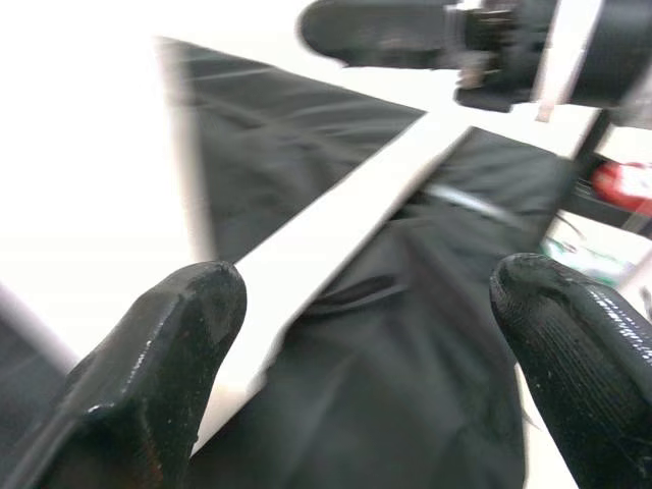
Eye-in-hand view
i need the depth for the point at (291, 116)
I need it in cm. I'd estimate 33.6 cm.
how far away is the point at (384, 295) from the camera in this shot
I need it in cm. Somewhere near 21.5 cm.
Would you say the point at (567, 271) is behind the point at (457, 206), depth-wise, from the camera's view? No.
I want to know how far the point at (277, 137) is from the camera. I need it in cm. It's about 31.0 cm away.
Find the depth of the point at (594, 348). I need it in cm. 6.4 cm or so.
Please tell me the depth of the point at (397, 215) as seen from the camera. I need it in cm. That's 26.6 cm.
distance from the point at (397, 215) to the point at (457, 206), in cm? Roughly 4.7 cm.
